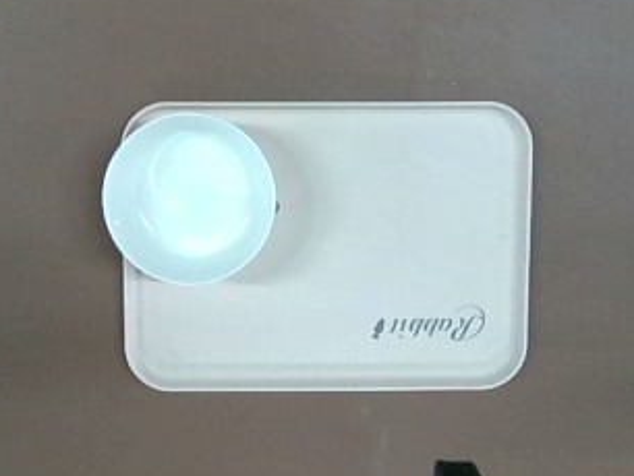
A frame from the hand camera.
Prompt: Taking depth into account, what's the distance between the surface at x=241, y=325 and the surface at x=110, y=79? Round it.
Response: Approximately 21 cm

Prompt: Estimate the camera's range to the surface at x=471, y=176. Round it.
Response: Approximately 61 cm

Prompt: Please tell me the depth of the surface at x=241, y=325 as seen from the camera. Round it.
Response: Approximately 62 cm

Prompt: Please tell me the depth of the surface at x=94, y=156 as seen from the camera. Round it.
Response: Approximately 59 cm

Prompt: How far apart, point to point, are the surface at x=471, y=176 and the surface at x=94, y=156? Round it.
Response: Approximately 28 cm

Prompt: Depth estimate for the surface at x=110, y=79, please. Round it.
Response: Approximately 58 cm

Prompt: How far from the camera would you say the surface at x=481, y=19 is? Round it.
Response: Approximately 60 cm

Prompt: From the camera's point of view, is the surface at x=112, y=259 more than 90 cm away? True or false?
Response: False

